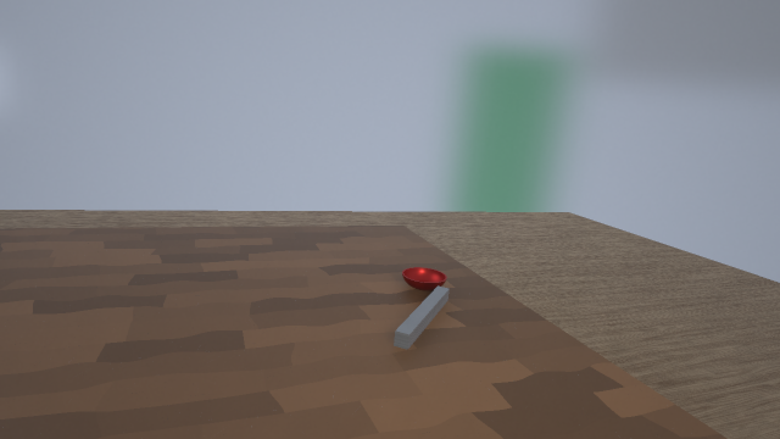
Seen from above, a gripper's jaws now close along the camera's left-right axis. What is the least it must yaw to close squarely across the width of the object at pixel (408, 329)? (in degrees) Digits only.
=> 21
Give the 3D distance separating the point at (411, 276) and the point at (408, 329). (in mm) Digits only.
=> 274
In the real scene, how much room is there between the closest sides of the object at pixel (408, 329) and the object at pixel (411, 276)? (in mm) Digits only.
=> 11
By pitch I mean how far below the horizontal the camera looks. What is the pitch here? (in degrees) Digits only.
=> 13
